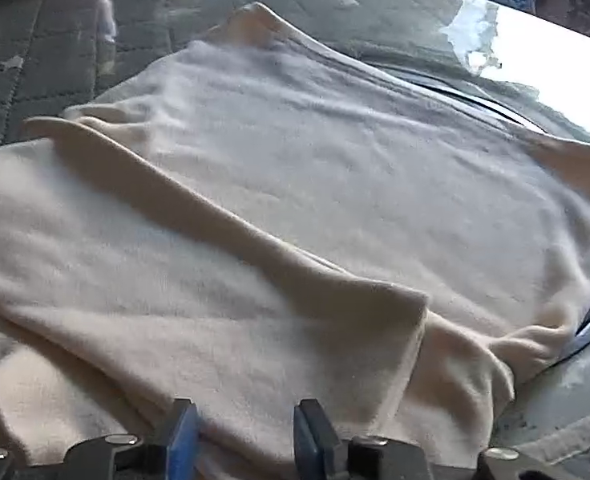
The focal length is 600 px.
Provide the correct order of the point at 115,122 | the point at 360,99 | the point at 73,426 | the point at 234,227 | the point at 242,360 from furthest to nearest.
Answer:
the point at 360,99 > the point at 115,122 > the point at 234,227 > the point at 242,360 > the point at 73,426

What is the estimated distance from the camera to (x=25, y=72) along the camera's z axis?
369 millimetres

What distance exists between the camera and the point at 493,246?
0.265 meters

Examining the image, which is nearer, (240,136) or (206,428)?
(206,428)

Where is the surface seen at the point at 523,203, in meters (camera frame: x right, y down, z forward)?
(0.118, -0.020, 0.292)

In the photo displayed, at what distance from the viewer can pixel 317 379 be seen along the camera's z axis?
0.186 metres

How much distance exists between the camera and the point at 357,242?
25.9 cm

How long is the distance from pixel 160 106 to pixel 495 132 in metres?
0.196

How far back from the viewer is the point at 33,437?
15.8cm

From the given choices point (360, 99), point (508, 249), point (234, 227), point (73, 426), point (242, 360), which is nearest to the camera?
point (73, 426)

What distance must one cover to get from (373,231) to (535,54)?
0.289 m

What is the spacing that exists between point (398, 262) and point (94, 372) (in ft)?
0.438

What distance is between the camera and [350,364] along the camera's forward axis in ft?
0.623

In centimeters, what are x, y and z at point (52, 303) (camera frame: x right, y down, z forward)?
(-8.4, 2.2, 19.4)

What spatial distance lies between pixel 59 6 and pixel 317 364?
428mm

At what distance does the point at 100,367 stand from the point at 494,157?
0.241m

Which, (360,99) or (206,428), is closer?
(206,428)

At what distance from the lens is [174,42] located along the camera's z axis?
16.10 inches

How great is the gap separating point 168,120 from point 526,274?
0.660 feet

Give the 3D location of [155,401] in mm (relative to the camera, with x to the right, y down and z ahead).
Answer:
(-42, 49, 173)

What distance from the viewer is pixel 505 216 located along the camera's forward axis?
28.2 centimetres

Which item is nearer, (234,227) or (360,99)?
(234,227)

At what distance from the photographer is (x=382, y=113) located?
347 millimetres
